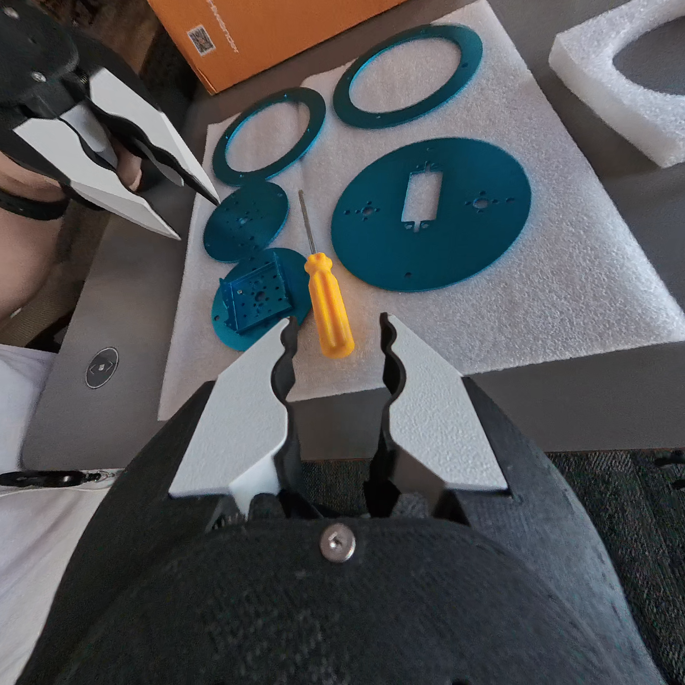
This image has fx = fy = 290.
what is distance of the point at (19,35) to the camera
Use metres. 0.178
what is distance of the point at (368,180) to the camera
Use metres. 0.208
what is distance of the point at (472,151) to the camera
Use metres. 0.186
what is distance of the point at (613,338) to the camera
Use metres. 0.127
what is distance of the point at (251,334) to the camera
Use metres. 0.191
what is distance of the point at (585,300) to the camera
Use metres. 0.136
